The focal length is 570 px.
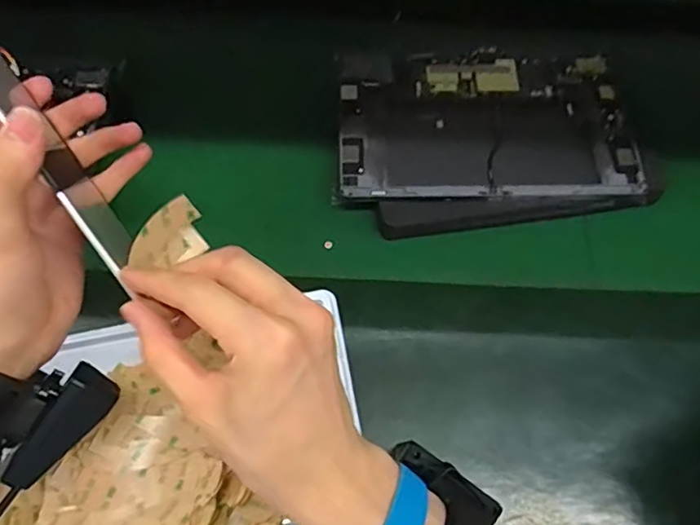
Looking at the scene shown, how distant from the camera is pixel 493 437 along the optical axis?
41.0 cm

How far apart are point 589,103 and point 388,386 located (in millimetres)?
320

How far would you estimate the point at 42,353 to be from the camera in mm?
306

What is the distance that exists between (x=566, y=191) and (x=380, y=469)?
0.300 metres

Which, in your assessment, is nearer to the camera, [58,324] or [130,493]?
[58,324]

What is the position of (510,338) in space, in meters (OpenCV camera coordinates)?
(0.122, 0.058, 0.433)

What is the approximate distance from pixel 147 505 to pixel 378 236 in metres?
0.261

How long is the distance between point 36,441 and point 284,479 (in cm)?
16.0

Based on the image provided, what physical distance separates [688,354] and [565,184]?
0.162 metres

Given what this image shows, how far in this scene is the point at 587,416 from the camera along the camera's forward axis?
41.8 centimetres

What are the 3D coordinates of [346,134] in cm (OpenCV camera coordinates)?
(-0.3, -11.1, 49.1)

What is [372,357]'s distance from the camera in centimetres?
42.4

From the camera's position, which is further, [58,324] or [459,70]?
[459,70]

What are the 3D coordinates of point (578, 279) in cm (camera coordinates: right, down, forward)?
(18.0, 1.3, 44.7)

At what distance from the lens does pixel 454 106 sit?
0.516 m

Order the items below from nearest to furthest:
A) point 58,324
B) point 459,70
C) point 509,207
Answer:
point 58,324 < point 509,207 < point 459,70

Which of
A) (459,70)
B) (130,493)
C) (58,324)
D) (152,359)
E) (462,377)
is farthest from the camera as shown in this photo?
(459,70)

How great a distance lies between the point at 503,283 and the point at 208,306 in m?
0.276

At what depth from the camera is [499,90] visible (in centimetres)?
52.1

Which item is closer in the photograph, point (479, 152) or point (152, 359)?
point (152, 359)

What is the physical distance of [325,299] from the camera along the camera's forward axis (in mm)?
433

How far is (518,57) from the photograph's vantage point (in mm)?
540

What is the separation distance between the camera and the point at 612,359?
433 mm
